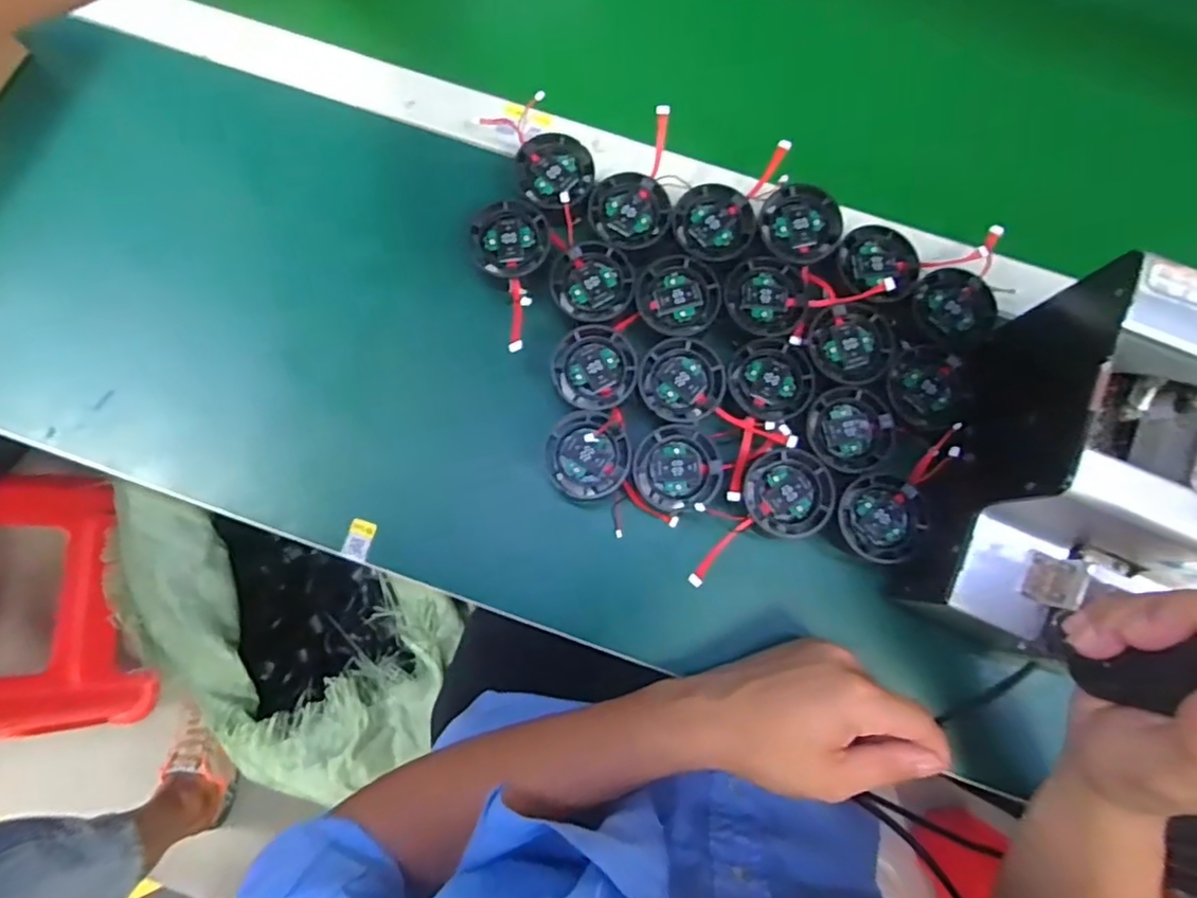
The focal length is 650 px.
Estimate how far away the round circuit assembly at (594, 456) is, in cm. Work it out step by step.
Edge pixels: (587, 410), (587, 504)
Real size ~ 5.7 cm
Size in the image = 504 - 410 = 94 px
Distance from the camera = focal length * real size / size in the image = 650 * 5.7 / 94 = 39.4 cm
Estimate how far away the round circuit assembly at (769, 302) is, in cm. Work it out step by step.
Edge pixels: (724, 297), (805, 297)
Real size ~ 5.2 cm
Size in the image = 805 - 724 = 81 px
Distance from the camera = focal length * real size / size in the image = 650 * 5.2 / 81 = 41.7 cm
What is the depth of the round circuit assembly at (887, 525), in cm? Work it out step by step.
Edge pixels: (837, 518), (925, 518)
Real size ~ 5.3 cm
Size in the image = 925 - 837 = 88 px
Distance from the camera = focal length * real size / size in the image = 650 * 5.3 / 88 = 39.1 cm
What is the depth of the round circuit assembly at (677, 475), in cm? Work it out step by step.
Edge pixels: (631, 472), (723, 473)
Real size ~ 5.6 cm
Size in the image = sqrt((723 - 631)**2 + (473 - 472)**2) = 92 px
Distance from the camera = focal length * real size / size in the image = 650 * 5.6 / 92 = 39.6 cm
